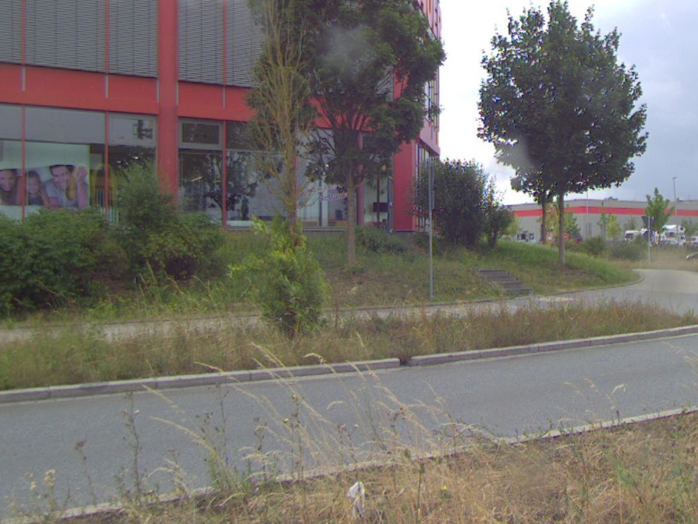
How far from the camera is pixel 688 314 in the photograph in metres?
12.8

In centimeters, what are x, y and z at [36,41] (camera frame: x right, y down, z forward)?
(-900, -619, 2191)

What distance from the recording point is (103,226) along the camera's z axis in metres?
16.5

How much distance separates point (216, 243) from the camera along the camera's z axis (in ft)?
66.6

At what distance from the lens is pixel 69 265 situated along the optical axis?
15129 mm

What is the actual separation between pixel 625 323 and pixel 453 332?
11.6 feet

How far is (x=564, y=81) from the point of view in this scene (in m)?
20.2

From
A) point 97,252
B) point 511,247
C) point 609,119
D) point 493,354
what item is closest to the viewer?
point 493,354

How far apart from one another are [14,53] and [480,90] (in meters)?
13.8

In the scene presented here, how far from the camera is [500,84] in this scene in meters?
21.2

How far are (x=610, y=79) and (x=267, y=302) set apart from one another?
1528 cm

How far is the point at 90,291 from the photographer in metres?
15.4

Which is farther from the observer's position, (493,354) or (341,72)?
(341,72)

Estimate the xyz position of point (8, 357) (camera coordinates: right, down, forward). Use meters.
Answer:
(-3.64, 0.97, 8.30)

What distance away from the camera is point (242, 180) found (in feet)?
34.8

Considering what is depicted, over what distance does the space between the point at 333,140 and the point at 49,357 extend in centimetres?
1175

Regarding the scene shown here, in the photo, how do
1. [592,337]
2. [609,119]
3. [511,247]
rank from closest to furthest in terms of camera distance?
[592,337]
[609,119]
[511,247]

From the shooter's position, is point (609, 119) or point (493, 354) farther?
point (609, 119)

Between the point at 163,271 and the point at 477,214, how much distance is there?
38.6 feet

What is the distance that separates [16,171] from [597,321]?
17102 mm

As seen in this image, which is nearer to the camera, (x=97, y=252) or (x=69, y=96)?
(x=97, y=252)

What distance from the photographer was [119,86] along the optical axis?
75.1 ft

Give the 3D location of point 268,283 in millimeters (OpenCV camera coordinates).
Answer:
(-1127, 288, 10571)
